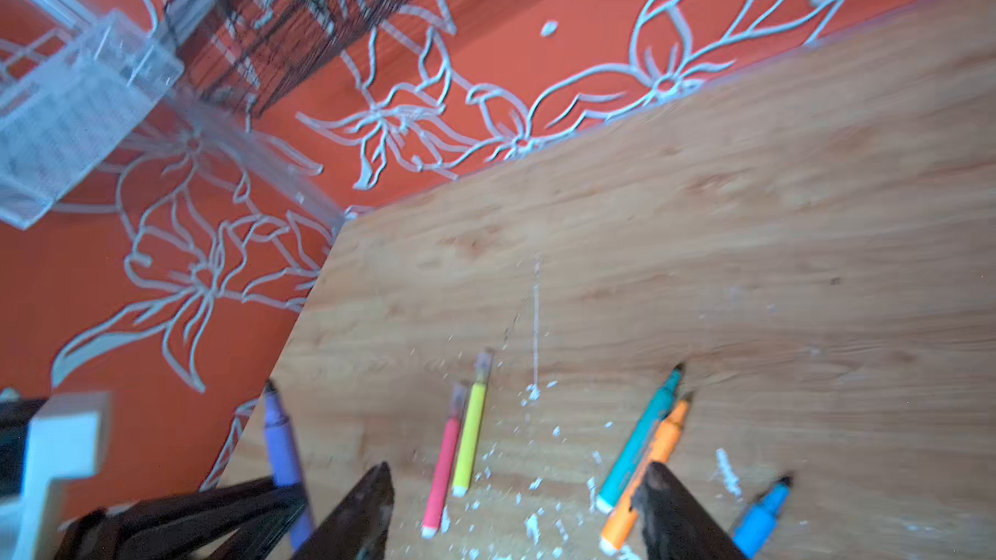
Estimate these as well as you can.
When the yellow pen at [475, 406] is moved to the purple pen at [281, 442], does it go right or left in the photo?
left
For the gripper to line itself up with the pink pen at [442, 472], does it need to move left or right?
left
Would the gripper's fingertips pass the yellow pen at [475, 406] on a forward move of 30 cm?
yes
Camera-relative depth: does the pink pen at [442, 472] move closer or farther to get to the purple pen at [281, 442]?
closer
